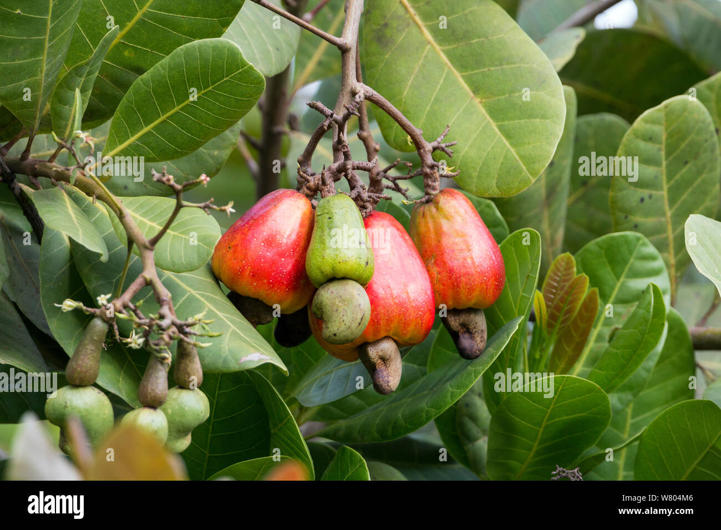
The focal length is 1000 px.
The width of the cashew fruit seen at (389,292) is 0.075 m.
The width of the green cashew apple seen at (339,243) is 0.035 m.
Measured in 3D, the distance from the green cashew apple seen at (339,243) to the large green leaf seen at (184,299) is 0.102 m.
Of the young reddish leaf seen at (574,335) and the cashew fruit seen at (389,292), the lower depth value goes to the cashew fruit.
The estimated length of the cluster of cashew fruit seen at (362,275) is 0.177 m.
